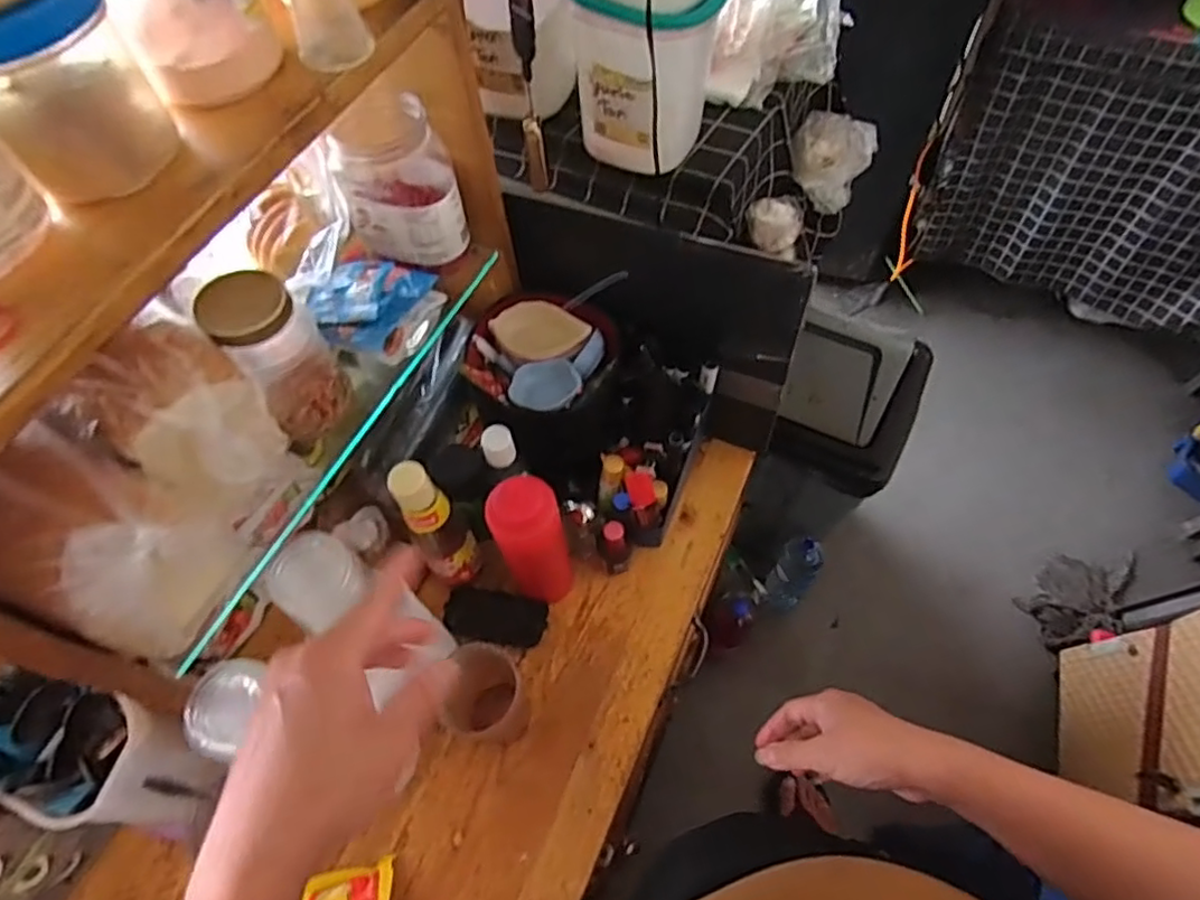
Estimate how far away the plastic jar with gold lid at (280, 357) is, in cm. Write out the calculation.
Endpoints: (215, 277), (336, 424)
Actual size ~ 14.6 cm
Size in the image = sqrt((336 - 215)**2 + (424 - 277)**2) = 190 px
Focal length ~ 680 px
Depth = focal length * actual size / size in the image = 680 * 14.6 / 190 = 52.3 cm
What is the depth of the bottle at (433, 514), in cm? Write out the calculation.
Endpoints: (401, 461), (467, 582)
Actual size ~ 13.5 cm
Size in the image = sqrt((467 - 401)**2 + (582 - 461)**2) = 138 px
Depth = focal length * actual size / size in the image = 680 * 13.5 / 138 = 66.5 cm
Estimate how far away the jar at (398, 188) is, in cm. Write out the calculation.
Endpoints: (368, 92), (434, 268)
Actual size ~ 16.7 cm
Size in the image = sqrt((434 - 368)**2 + (268 - 92)**2) = 188 px
Depth = focal length * actual size / size in the image = 680 * 16.7 / 188 = 60.4 cm
